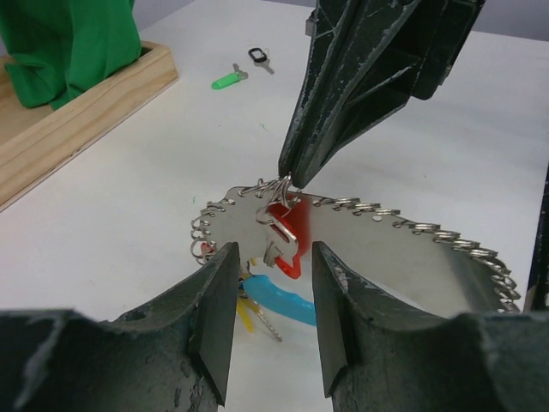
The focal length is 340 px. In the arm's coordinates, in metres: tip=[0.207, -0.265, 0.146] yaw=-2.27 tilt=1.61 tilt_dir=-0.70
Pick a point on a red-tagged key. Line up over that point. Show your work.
Red-tagged key: at (293, 230)
Where the gripper would land: (295, 350)
Offset right in the picture ≈ 0.009 m
Offset up in the picture ≈ 0.016 m
Picture right, in the arm's axes = (cos(yaw), sin(yaw)) = (cos(-2.27), sin(-2.27)) = (-0.644, -0.765)
Picture up, in the arm's axes = (-sin(yaw), cos(yaw)) = (0.765, -0.644)
Move = offset right · picture right + offset up · picture up = 0.009 · (-0.644, -0.765) + 0.016 · (0.765, -0.644) = (0.006, -0.017) m
Goal = tip + move = (0.207, -0.265) + (0.006, -0.017) = (0.213, -0.282) m
Distance to move = √(0.006² + (-0.017)²) = 0.018 m
Lined up already (within 0.02 m)? 0.018 < 0.02, so yes
